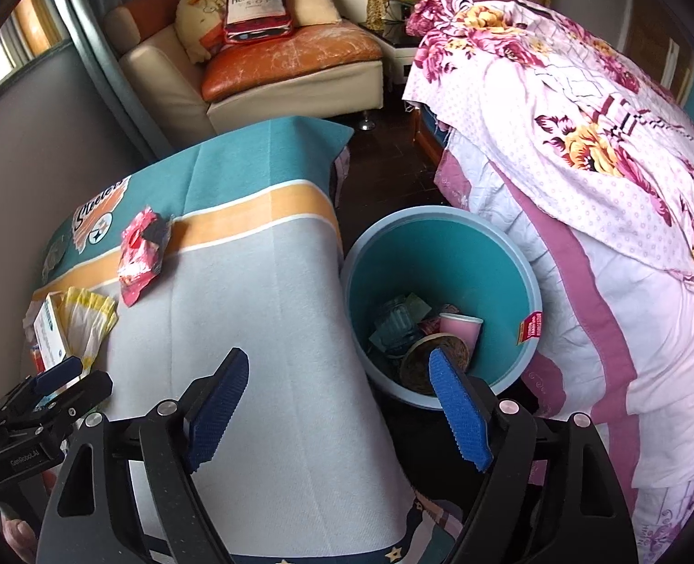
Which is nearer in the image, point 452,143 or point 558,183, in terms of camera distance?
point 558,183

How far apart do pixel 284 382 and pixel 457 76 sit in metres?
0.53

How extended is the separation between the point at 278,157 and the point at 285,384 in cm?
26.1

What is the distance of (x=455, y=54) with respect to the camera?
1.153 feet

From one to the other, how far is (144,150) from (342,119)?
2.675 ft

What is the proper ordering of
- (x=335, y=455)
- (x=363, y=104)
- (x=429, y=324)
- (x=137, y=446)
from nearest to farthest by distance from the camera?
(x=137, y=446) → (x=335, y=455) → (x=429, y=324) → (x=363, y=104)

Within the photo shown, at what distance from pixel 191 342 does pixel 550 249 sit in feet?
1.48

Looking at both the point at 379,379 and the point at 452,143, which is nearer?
the point at 379,379

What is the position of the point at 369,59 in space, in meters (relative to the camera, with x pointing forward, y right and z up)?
(0.729, 0.082, 0.753)

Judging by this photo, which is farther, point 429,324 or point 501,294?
point 429,324

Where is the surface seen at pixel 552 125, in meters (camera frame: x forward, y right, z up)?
(0.240, 0.258, 0.193)

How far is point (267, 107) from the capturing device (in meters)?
0.80

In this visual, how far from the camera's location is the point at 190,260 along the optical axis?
0.27 m

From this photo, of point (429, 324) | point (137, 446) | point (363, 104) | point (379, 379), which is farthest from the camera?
point (363, 104)

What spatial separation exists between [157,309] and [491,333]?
43.0 centimetres

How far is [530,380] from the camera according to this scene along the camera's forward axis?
42.4cm

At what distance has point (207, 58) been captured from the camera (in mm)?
773

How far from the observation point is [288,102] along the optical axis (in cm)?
80.8

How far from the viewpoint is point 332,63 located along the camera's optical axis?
28.18 inches

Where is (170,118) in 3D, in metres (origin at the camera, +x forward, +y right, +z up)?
(0.698, -0.600, 0.558)

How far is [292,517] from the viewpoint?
158 millimetres

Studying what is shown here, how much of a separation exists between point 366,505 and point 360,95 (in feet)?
3.61

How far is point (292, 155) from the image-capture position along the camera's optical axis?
0.32m
